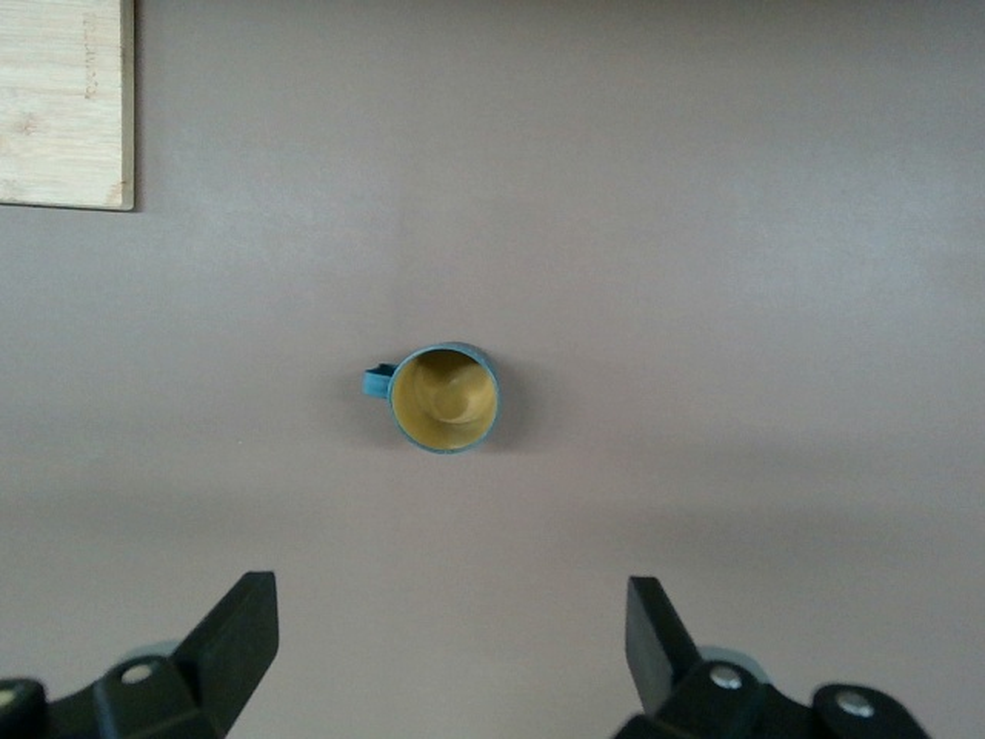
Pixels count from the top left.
<question>How far in front of the end effector tip, along its axis, is the cup @ (439, 393)?
A. 38.3cm B. 19.8cm</question>
<answer>A</answer>
<question>Identify whether the handle @ (377, 377) is left or right of the gripper in the image.
A. right B. left</question>
<answer>B</answer>
<question>Checking alignment with the cup @ (439, 393): does the arm go left or right?
A. left B. right</question>
<answer>A</answer>
<question>On the wrist camera, does the arm need to shift up or down to be pointed dead at the handle @ (377, 377)?
A. up B. down</question>
<answer>A</answer>
<question>What distance separates the handle @ (377, 377) from the camera?
A. 72.9cm B. 46.6cm</question>
<answer>B</answer>
